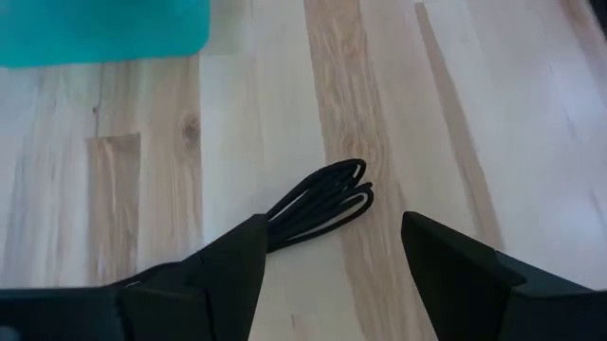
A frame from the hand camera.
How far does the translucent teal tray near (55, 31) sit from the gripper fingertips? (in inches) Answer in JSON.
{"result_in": 9.1}
